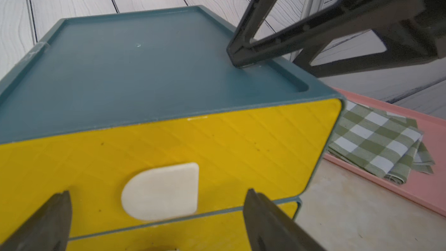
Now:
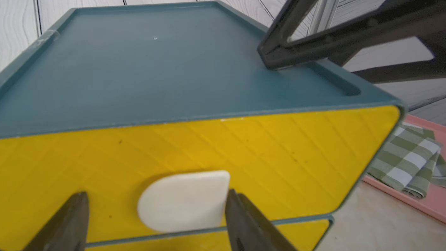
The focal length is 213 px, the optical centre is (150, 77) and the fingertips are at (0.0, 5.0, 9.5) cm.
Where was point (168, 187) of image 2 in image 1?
[146, 180]
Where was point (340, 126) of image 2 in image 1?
[292, 118]
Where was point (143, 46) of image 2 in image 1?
[128, 53]
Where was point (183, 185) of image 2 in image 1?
[159, 178]
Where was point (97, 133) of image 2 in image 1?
[83, 132]
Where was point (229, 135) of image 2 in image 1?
[196, 131]
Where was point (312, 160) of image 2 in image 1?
[273, 149]
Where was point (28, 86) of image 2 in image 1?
[25, 94]
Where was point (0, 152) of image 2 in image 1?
out of view
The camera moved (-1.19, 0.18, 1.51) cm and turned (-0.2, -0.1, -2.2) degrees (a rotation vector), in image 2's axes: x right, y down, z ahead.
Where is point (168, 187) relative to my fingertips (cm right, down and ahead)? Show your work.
Match in image 1: (146, 180)
Lens distortion: small
Without the rotation = (146, 180) rotated by (0.2, 0.1, 2.2) degrees = (142, 179)
Shift in x = 142 - 168 = -26 px
Pixels from centre = 142 - 150 = -8 px
Depth = (focal length * move right - pixels from centre * move ahead) / shift = (213 * (-1.19) - (-8) * 1.51) / (-26) = (-253.47 - (-12.08)) / (-26) = -241.39 / (-26) = 9.3 cm
Right of the camera: about 0.8 cm
Down from the camera: about 4.4 cm
Offset = (right, down, depth) - fingertips = (0.8, 4.4, 9.3) - (0.0, 5.0, 9.5) = (0.8, -0.6, -0.2) cm
If I closed now, would that point be between the fingertips? yes
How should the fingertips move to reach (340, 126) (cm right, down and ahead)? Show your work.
Match in image 1: (292, 118)
Lens distortion: small
Without the rotation = (292, 118) rotated by (0.2, 0.1, 2.2) degrees = (291, 123)
Shift in x = 291 - 340 = -49 px
Pixels from centre = 291 - 150 = 141 px
Depth = (focal length * move right - pixels from centre * move ahead) / shift = (213 * (-1.19) - 141 * 1.51) / (-49) = (-253.47 - 212.91) / (-49) = -466.38 / (-49) = 9.5 cm
Right of the camera: about 8.5 cm
Down from the camera: about 2.0 cm
Offset = (right, down, depth) - fingertips = (8.5, 2.0, 9.5) - (0.0, 5.0, 9.5) = (8.5, -3.0, 0.0) cm
If I closed now, would that point be between the fingertips? no
